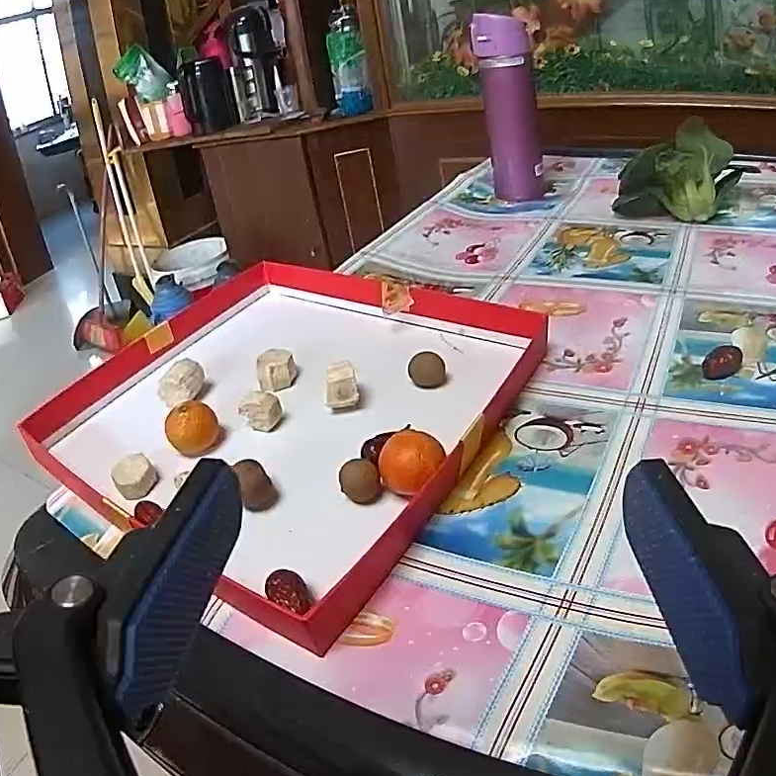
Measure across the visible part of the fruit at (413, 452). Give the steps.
Real size ~ 3.2 cm
Edge pixels: (386, 485), (429, 434)
Apparent size = sqrt((429 - 386)**2 + (485 - 434)**2) = 67 px
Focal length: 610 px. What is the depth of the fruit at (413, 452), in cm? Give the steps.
Depth = focal length * real size / apparent size = 610 * 3.2 / 67 = 29.1 cm
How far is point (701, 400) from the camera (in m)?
0.34
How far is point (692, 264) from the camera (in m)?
0.49
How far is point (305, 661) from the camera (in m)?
0.22
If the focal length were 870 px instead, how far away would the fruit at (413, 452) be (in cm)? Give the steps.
Depth = focal length * real size / apparent size = 870 * 3.2 / 67 = 41.6 cm
